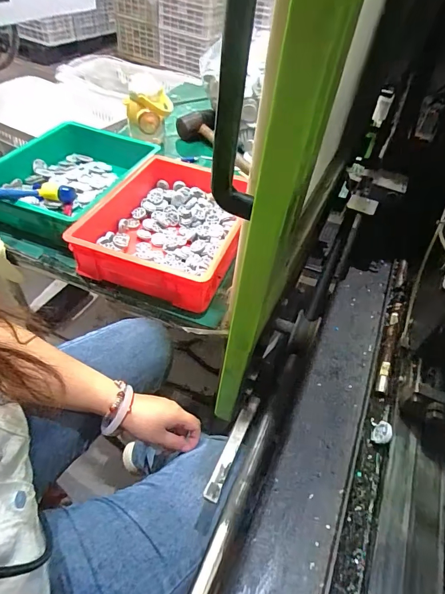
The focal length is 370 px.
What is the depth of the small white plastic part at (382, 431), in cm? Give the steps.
Opposite edges: (381, 420), (381, 445)
Real size ≈ 3.3 cm
Apparent size = 445 - 420 = 25 px
Distance from the camera = focal length · real size / apparent size = 370 · 3.3 / 25 = 48.8 cm
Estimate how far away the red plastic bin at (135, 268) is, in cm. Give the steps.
Opposite edges: (67, 229), (222, 280)
Real size ≈ 32.6 cm
Apparent size = √((222 - 67)² + (280 - 229)²) = 163 px
Distance from the camera = focal length · real size / apparent size = 370 · 32.6 / 163 = 74.0 cm
